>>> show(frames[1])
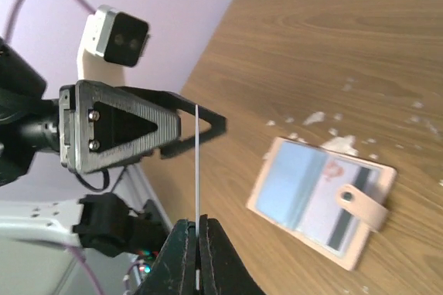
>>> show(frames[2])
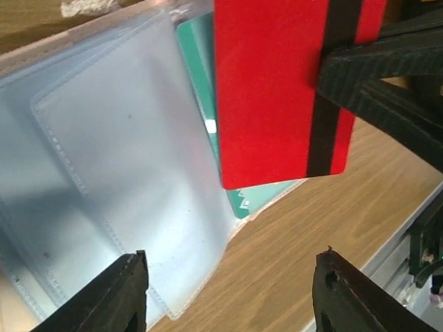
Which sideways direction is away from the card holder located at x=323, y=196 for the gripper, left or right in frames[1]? left
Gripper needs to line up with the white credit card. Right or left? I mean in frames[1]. right
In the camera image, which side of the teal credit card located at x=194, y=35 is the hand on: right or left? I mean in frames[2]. right
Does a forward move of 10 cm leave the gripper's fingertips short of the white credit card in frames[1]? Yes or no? yes
